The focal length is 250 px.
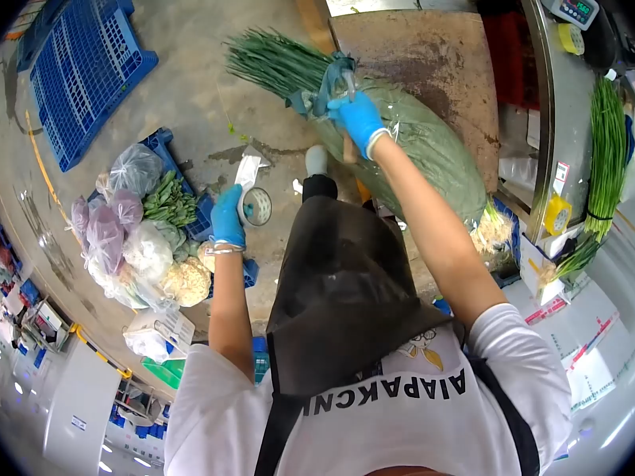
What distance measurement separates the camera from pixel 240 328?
399 mm

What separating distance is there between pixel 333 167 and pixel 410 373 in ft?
3.569

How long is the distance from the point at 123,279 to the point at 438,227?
120.3 centimetres

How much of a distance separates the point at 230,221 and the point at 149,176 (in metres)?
0.820

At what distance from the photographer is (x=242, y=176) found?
1.566ft

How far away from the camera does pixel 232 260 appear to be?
1.406 feet

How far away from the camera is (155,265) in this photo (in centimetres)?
98.5

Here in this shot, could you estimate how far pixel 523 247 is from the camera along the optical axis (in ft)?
3.491

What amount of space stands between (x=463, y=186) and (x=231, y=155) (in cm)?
109.5

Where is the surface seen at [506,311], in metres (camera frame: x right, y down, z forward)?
(0.218, 0.086, 0.211)

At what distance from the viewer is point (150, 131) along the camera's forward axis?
41.80 inches

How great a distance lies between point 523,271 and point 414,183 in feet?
4.782

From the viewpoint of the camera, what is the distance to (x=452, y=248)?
0.294 meters

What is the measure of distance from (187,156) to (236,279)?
106.1cm

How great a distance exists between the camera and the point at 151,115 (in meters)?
1.025

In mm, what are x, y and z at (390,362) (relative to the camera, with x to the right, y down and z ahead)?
(71, 122, 209)

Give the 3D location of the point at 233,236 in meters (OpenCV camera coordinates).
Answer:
(-0.152, -0.002, 0.428)

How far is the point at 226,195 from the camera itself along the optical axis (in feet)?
1.530
